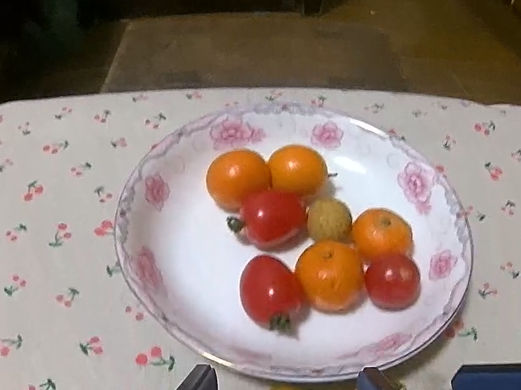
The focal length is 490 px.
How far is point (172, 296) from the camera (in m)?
0.228
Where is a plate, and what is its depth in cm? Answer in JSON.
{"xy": [161, 276], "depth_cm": 23.4}
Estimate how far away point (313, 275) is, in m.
0.228
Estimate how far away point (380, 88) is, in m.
0.401
